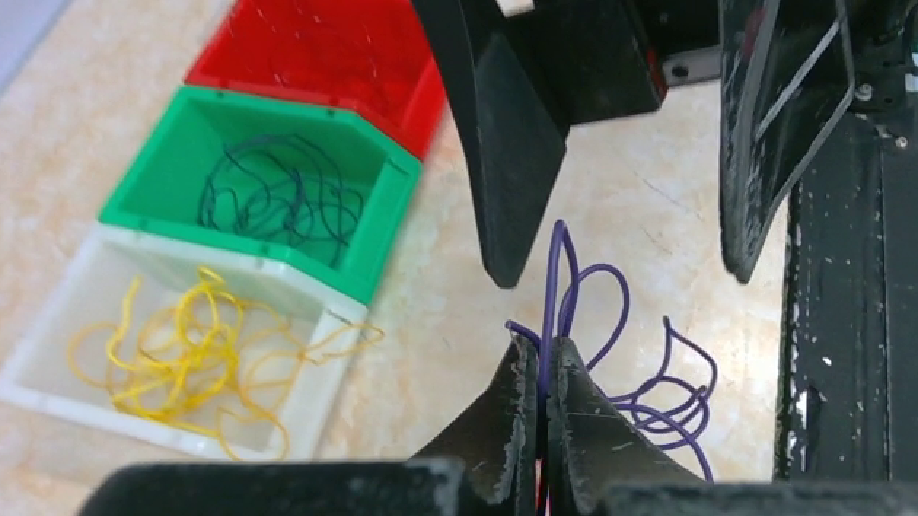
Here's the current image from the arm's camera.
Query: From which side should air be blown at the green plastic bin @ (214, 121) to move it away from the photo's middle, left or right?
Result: Right.
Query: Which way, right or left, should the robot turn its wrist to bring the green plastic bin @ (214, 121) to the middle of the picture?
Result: Left.
